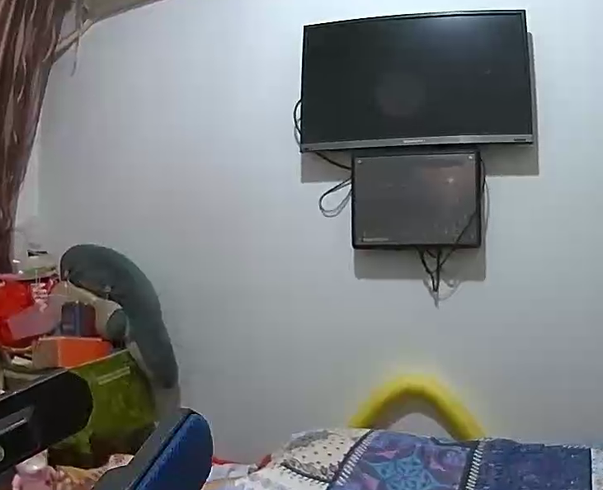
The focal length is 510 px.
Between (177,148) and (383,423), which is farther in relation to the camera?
(177,148)

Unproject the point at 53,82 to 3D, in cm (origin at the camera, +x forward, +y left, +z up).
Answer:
(214.4, 121.4, 75.8)

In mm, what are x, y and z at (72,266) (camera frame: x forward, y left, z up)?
(1871, 912, -68)

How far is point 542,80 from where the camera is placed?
1.40 metres

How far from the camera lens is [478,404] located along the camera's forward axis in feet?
4.86

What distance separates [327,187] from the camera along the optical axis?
5.415 ft

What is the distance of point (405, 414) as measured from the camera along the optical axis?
1.54 metres

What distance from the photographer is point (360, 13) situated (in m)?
1.61

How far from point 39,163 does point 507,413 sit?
2.21 meters

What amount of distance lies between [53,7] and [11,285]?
122.9 centimetres

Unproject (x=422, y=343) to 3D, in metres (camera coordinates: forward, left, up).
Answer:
(1.545, -0.374, -0.308)

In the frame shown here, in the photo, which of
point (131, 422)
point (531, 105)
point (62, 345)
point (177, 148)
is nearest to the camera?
point (531, 105)

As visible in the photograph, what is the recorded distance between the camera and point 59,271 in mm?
1969

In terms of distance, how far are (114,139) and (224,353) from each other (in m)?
0.97

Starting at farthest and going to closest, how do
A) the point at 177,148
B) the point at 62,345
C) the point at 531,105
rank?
the point at 177,148 → the point at 62,345 → the point at 531,105

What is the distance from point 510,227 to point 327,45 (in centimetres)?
82.2

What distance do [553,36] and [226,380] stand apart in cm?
160.9

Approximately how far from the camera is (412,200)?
147.2 cm

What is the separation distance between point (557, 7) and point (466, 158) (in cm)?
61.7

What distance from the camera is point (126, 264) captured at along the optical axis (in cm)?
180.0

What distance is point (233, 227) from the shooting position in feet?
5.82

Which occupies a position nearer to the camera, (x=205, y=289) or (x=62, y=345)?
(x=62, y=345)

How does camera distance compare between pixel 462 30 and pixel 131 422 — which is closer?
pixel 462 30
